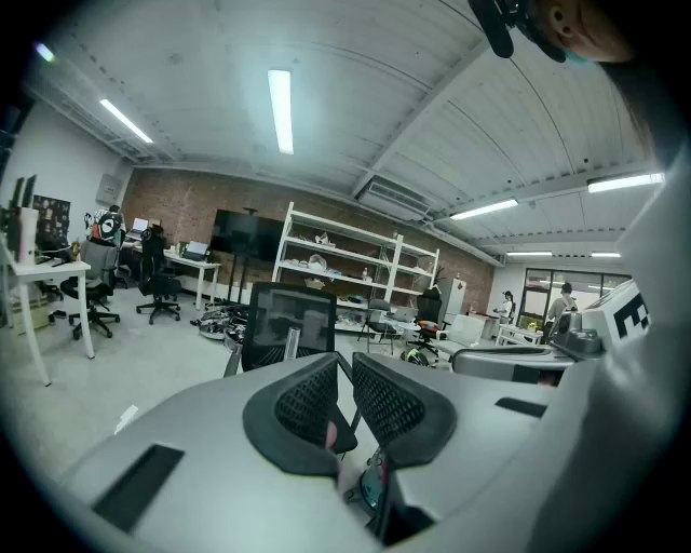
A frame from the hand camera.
Seen from the camera, the surface at column 431, row 363 lies at a depth of 230 cm.
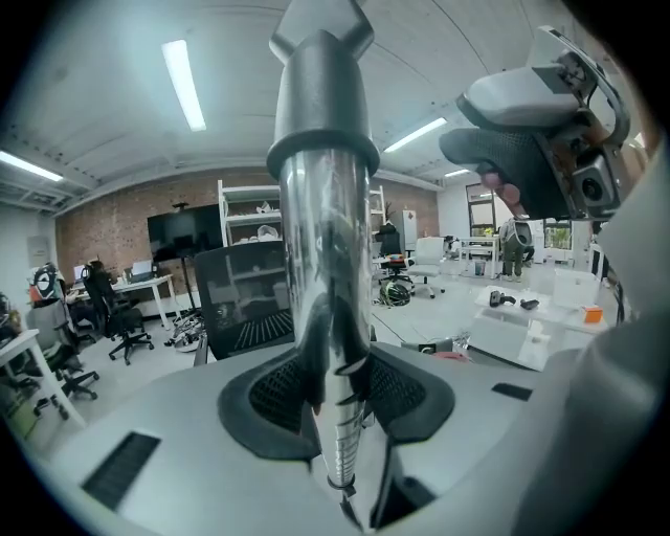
Seen from the camera, the surface at column 243, row 272 lies at a depth of 67 cm.
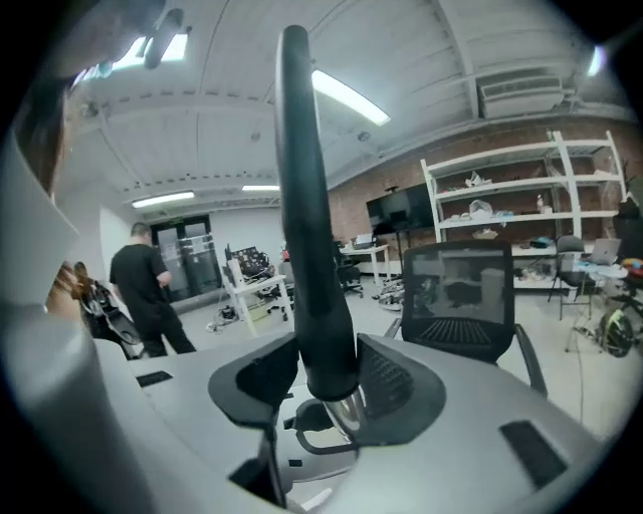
Seen from the camera, the surface at column 429, row 202 lies at a depth of 212 cm.
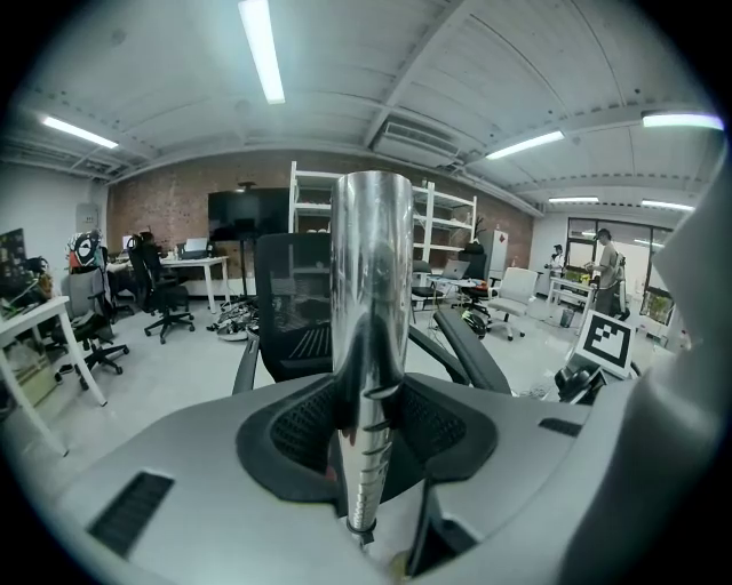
Seen from the camera, the surface at column 320, row 137 lies at a depth of 248 cm.
